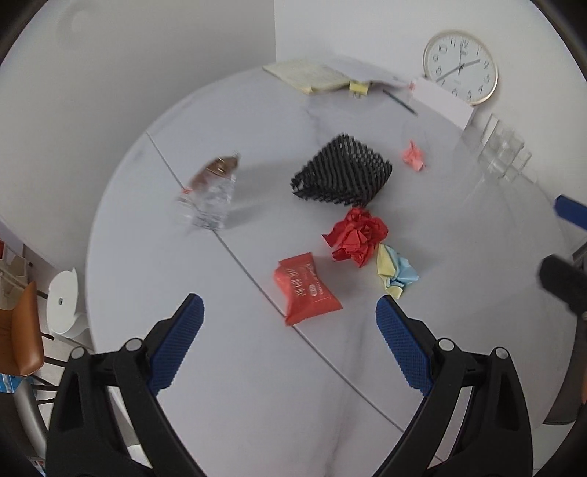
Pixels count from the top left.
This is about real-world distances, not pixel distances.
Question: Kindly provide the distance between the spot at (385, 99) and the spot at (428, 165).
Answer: 28.3 centimeters

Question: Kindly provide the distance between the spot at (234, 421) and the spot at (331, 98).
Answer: 63.2 centimeters

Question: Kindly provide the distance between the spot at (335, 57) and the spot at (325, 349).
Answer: 103.8 centimeters

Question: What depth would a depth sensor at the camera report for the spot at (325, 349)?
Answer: 20.4 centimeters

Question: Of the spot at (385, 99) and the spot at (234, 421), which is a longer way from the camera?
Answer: The spot at (385, 99)

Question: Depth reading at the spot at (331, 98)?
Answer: 47.5 centimeters

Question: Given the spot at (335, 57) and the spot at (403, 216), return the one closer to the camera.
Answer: The spot at (403, 216)

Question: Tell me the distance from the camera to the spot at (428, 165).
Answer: 34.8 centimeters

